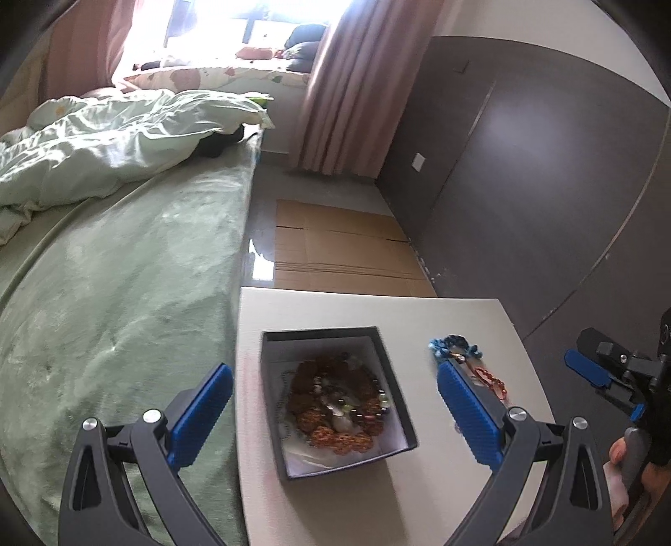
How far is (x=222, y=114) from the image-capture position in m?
0.499

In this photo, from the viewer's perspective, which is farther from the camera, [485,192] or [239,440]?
[485,192]

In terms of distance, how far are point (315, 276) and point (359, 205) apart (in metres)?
0.684

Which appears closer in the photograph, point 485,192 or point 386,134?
point 485,192

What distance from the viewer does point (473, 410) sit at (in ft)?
0.248

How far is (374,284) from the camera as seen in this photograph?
1.049 metres

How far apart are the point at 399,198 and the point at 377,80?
0.750 metres

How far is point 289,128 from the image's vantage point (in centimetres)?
138.1

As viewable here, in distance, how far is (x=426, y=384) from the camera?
0.278 meters

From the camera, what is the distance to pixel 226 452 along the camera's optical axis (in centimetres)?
18.0

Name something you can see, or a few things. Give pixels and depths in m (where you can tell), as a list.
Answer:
- red cord bracelet (493, 378)
- dark wardrobe wall (545, 168)
- white table (420, 311): 0.355 m
- blue bead string (455, 345)
- green blanket (126, 294): 0.236 m
- black open box (336, 399): 0.209 m

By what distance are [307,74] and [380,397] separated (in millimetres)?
1652

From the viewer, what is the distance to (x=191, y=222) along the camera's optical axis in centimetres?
35.6

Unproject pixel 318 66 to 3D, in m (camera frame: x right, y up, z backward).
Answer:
(-0.094, 1.200, -1.010)

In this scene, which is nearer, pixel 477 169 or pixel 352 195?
pixel 477 169

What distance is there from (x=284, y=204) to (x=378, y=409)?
48.70 inches

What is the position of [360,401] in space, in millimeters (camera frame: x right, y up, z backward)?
(23, -102, -215)

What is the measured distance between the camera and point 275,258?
998mm
